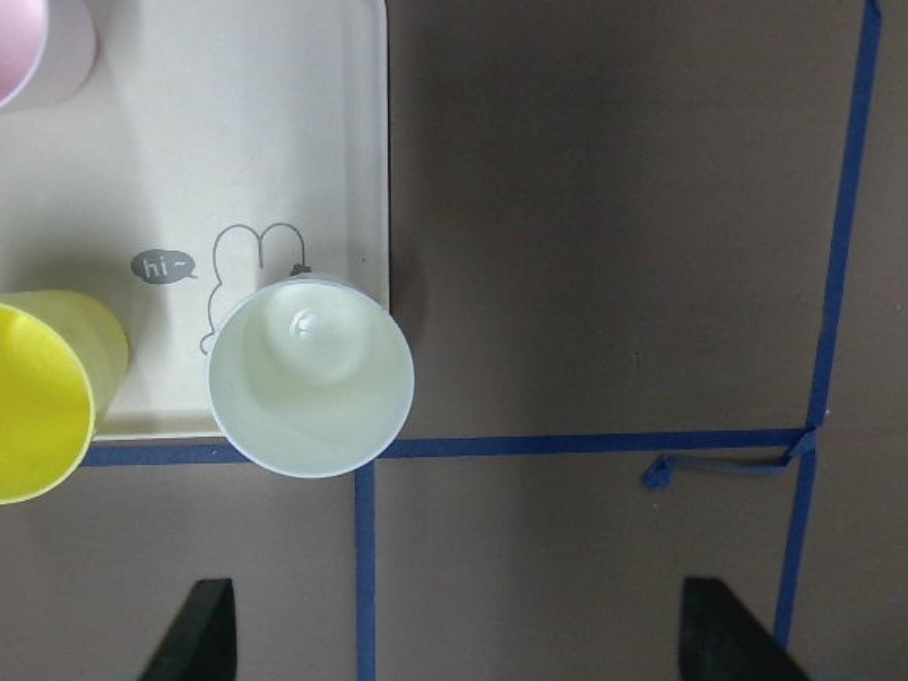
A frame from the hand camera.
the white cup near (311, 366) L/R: left
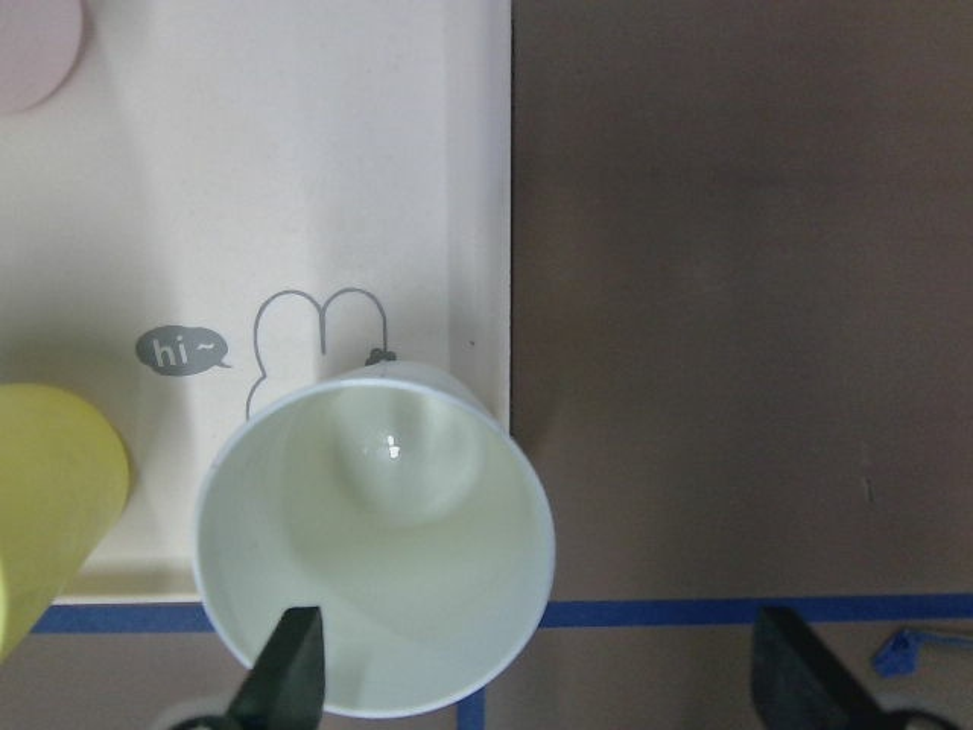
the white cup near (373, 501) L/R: left
